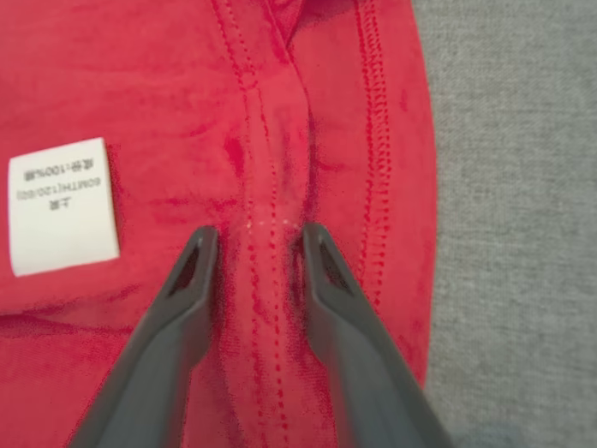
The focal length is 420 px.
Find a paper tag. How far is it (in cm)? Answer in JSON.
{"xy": [62, 235], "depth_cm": 10.4}
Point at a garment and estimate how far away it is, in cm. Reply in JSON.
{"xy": [204, 43], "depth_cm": 12.5}
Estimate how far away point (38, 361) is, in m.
0.11
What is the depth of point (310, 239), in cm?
9.2
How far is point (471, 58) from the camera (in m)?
0.12
